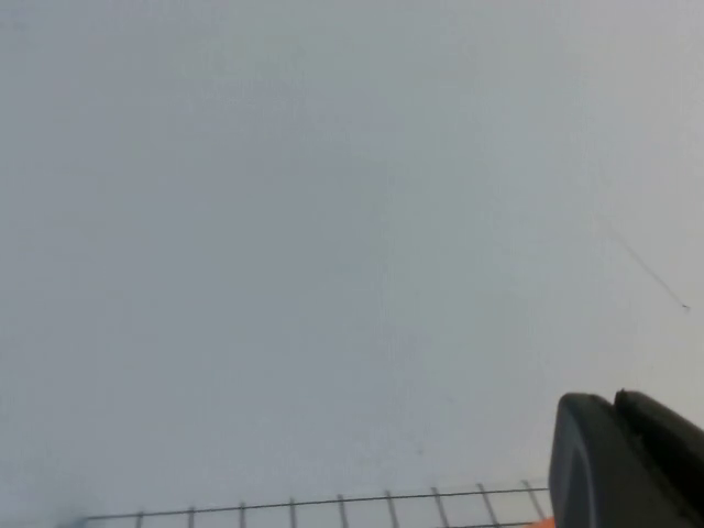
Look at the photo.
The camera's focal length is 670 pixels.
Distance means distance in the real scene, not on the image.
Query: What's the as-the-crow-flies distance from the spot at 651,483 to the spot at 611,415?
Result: approximately 0.020 m
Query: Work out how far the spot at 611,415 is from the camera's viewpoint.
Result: approximately 0.102 m
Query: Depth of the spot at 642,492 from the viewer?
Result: approximately 0.081 m
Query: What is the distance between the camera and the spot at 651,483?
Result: approximately 0.083 m
